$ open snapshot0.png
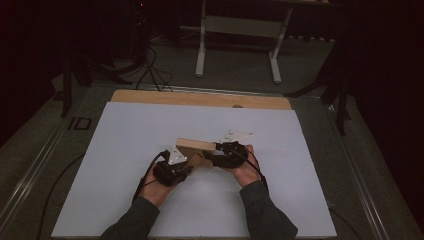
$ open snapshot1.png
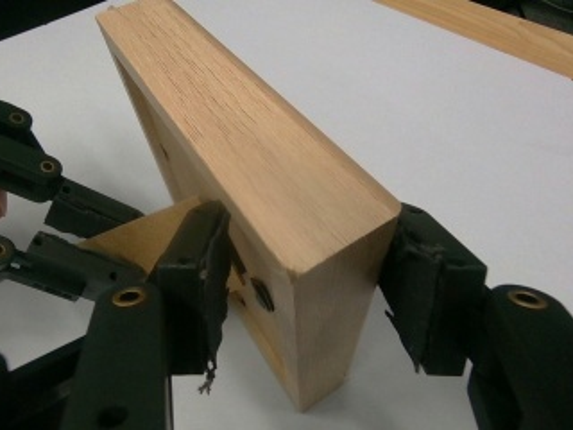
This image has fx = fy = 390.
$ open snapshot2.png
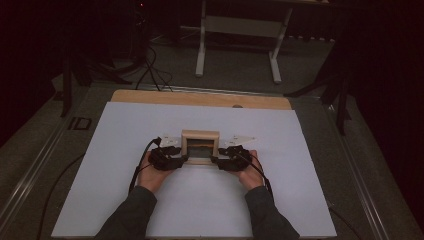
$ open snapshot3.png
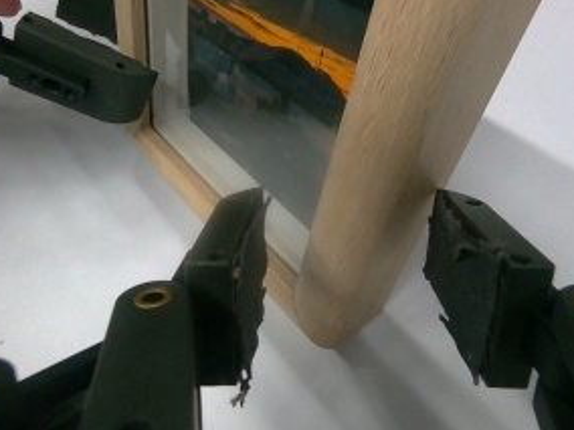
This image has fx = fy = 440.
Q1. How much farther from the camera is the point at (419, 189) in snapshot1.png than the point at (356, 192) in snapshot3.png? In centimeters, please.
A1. 15.2 cm

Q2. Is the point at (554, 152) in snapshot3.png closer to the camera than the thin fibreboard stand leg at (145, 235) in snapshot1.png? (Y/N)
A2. N

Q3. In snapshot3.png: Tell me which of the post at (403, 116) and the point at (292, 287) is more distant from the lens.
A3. the point at (292, 287)

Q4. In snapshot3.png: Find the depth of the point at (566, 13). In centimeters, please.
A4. 20.5 cm

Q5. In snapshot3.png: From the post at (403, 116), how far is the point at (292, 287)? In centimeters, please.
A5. 6.6 cm

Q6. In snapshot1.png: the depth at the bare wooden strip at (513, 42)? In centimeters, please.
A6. 35.6 cm

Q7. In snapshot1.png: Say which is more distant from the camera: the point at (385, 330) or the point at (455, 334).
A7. the point at (385, 330)

